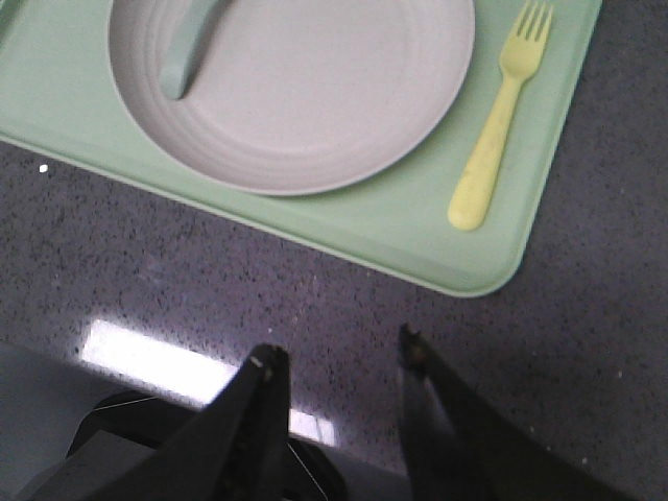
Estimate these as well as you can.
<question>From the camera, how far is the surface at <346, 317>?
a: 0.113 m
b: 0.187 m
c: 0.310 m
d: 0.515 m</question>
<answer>c</answer>
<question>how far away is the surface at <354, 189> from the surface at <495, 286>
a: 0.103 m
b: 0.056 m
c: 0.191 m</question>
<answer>a</answer>
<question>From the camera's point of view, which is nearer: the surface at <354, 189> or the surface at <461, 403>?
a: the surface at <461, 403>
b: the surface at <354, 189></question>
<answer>a</answer>
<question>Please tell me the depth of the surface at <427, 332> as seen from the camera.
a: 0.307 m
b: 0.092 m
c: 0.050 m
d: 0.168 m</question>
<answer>a</answer>
